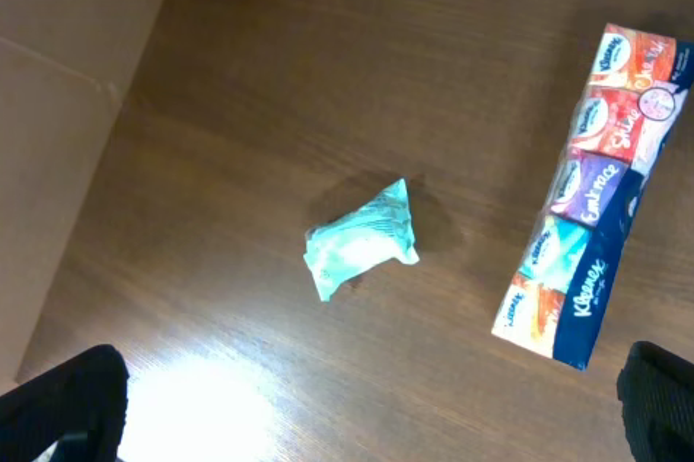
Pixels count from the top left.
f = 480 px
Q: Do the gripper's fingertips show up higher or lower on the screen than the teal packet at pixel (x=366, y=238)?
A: Lower.
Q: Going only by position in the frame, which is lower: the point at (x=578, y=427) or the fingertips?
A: The point at (x=578, y=427).
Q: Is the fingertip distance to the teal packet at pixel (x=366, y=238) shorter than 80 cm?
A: Yes.
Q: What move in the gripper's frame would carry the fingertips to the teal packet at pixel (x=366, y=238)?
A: 2.3 cm to the left, 14.5 cm down, 30.1 cm forward.
